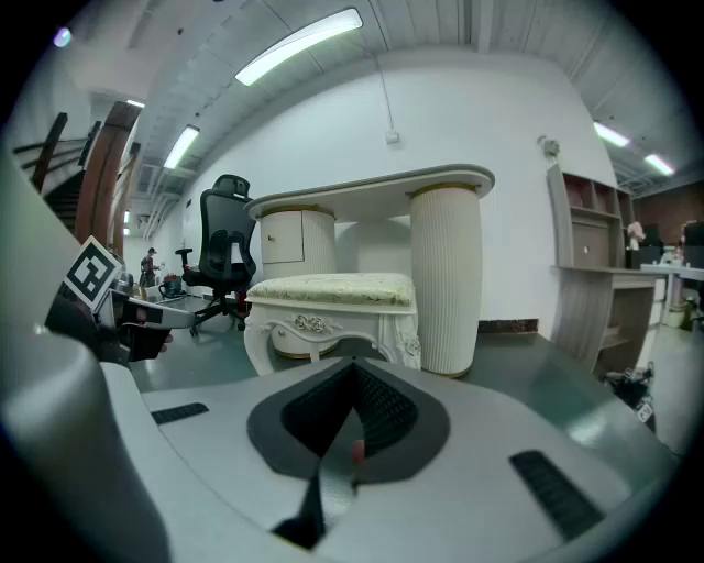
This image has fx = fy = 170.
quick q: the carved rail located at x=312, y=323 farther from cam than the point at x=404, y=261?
no
